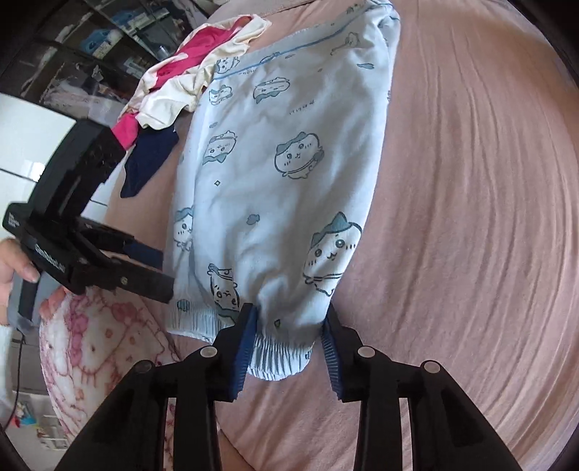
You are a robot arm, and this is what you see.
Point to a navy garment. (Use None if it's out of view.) 148,163
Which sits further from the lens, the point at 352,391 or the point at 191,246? the point at 191,246
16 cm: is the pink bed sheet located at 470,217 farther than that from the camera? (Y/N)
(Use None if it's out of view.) N
